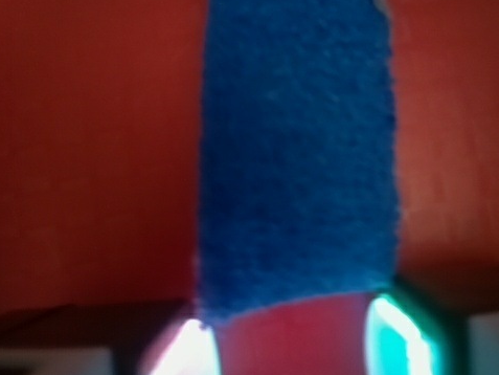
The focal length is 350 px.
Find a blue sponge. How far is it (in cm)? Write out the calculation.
Location: (300, 206)
Edges: (203, 133), (393, 133)
Size in the image = 393 - 203 = 190 px
Physical size ≈ 4.1 cm
Depth = focal length · physical size / size in the image = 350 · 4.1 / 190 = 7.6 cm
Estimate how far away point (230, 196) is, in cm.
7.3
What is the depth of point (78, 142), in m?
0.073
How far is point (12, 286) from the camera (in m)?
0.073
